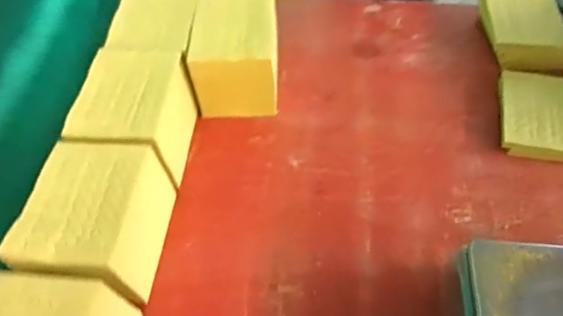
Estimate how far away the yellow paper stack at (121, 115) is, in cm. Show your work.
Edges: (83, 81), (194, 128)
Actual size ≈ 16.8 cm
Apparent size = sqrt((194 - 83)^2 + (128 - 81)^2) = 121 px
Focal length ≈ 460 px
Distance = focal length * actual size / apparent size = 460 * 16.8 / 121 = 63.9 cm
